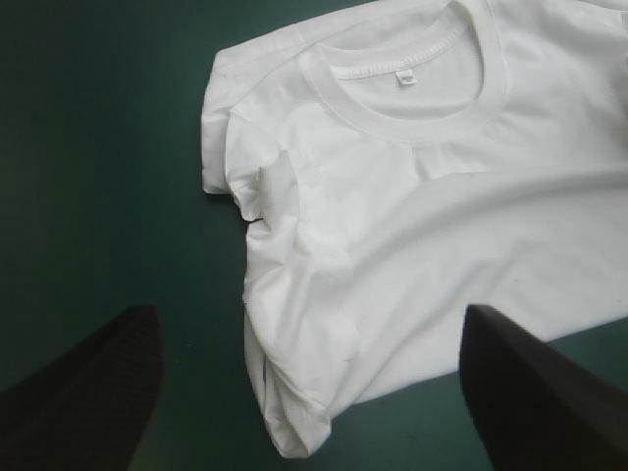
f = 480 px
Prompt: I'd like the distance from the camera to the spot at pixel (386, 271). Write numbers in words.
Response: Three hundred seventy-nine millimetres.

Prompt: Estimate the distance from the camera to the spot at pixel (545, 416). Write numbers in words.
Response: Eighty-two millimetres.

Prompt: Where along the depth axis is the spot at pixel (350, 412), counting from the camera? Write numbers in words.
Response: Three hundred fifty-seven millimetres.

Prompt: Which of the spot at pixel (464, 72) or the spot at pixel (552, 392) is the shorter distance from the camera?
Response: The spot at pixel (552, 392).

